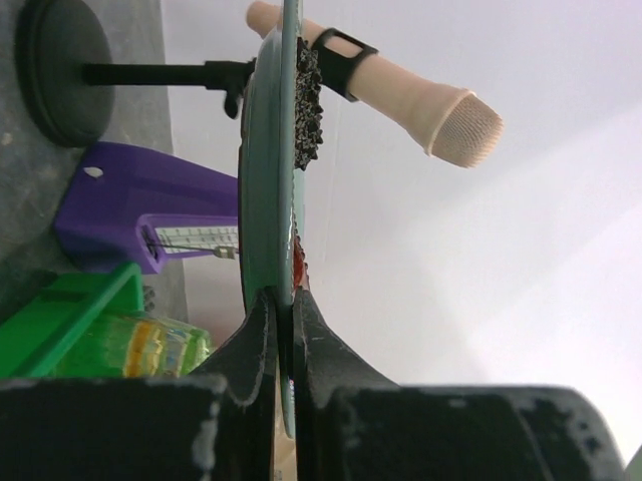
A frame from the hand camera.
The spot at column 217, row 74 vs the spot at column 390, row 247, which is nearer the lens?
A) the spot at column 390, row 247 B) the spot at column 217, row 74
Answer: B
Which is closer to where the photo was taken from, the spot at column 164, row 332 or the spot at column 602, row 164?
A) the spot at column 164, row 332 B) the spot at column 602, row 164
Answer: A
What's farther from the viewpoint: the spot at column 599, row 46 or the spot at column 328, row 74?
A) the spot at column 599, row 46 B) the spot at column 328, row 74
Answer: A
